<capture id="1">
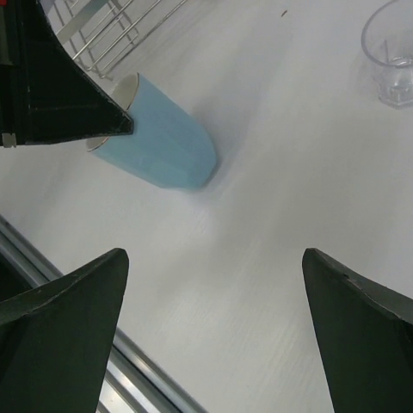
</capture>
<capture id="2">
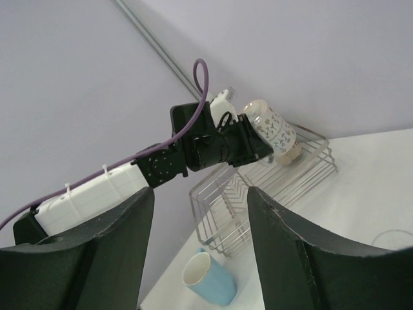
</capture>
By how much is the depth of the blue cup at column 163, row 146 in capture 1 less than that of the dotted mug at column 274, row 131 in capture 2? 246 millimeters
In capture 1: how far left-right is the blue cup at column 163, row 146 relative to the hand left: 49 millimeters
